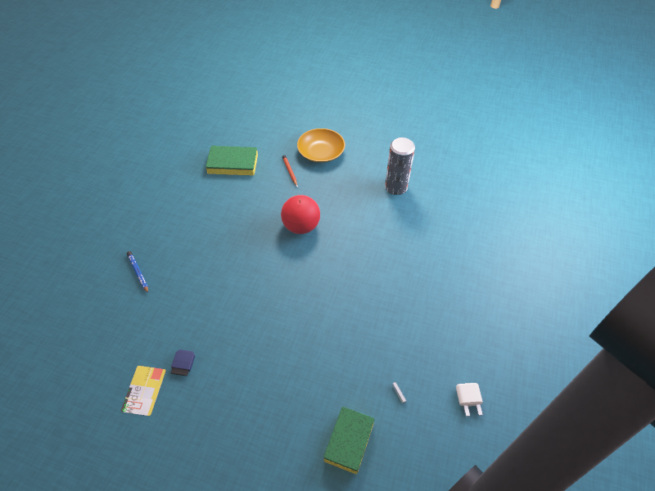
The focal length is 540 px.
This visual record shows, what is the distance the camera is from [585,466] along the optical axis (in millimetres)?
529

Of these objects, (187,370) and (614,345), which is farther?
(187,370)

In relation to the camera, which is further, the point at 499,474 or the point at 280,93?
the point at 280,93

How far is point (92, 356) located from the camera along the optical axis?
992 mm

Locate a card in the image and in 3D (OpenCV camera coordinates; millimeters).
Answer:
[143,390], at (-326, 258, 953)

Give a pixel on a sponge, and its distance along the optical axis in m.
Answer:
[349,440], 0.881 m

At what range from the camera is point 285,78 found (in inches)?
58.70

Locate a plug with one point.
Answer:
[182, 362]

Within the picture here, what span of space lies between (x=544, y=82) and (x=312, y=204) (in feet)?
2.687

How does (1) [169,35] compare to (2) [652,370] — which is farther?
(1) [169,35]

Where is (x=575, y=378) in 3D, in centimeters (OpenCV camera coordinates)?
(24.1, 12.9, 52.0)

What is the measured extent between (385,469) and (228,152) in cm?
78.5

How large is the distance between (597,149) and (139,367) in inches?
45.85

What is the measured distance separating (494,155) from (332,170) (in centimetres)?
40.3

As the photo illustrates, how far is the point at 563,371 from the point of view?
0.981m

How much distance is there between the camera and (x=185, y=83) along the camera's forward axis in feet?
4.839

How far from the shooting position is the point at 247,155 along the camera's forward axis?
4.182ft

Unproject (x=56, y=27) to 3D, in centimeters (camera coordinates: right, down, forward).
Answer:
(-82.2, -66.3, 163.2)

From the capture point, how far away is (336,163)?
1.295 metres

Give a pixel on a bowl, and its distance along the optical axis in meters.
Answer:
(321, 145), 1.326 meters

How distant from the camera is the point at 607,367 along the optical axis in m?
0.469
